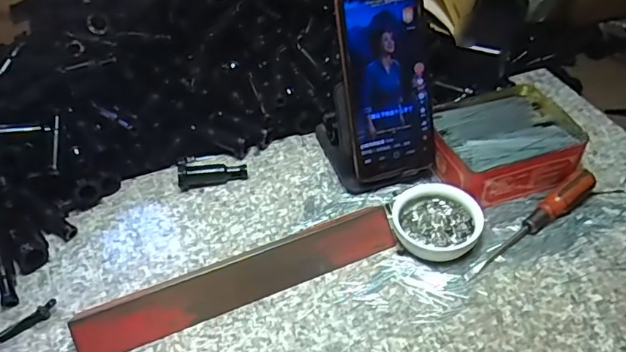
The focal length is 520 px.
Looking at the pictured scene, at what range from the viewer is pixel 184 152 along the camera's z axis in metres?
0.562

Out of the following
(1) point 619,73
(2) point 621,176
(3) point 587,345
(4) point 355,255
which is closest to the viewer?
(3) point 587,345

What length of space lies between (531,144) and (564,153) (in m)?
0.029

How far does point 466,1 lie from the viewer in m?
0.650

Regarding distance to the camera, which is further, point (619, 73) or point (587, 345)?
point (619, 73)

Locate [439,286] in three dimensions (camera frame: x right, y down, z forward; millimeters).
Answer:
(101, 89, 420)

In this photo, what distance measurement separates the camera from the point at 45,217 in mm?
482

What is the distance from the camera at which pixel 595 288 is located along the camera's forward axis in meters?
0.412

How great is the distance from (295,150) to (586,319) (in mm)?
307

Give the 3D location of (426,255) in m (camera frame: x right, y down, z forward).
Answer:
(0.094, 0.066, 0.432)

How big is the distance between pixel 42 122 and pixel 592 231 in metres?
0.518

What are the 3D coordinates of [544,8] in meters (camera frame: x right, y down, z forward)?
(0.310, -0.224, 0.702)

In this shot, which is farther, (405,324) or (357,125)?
(357,125)

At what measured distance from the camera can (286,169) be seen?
0.535 m

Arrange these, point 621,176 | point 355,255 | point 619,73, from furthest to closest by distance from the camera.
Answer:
point 619,73 > point 621,176 > point 355,255

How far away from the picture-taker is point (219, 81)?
1.848 feet

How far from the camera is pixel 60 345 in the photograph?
40.5 centimetres

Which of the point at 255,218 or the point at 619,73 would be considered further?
the point at 619,73

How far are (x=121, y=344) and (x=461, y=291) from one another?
0.266 m

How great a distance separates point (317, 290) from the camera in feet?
1.395

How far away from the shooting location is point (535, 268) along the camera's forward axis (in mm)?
429

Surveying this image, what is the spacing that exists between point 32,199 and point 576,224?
1.607 ft

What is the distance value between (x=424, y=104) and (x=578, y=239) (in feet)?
0.574
